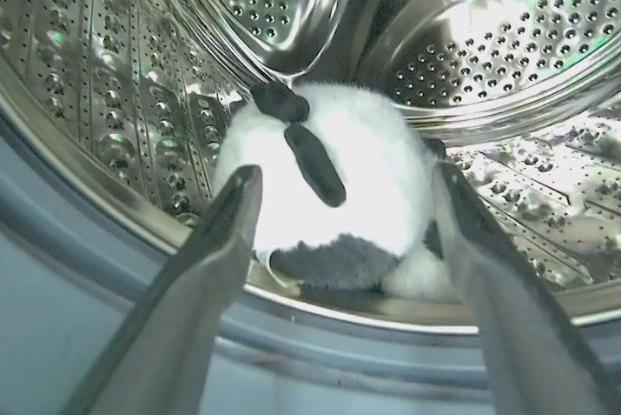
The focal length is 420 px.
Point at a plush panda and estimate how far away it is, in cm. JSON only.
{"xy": [344, 236], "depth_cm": 22.5}
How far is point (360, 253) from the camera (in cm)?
23.4
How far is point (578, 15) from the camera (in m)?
0.406
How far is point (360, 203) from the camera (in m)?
0.227
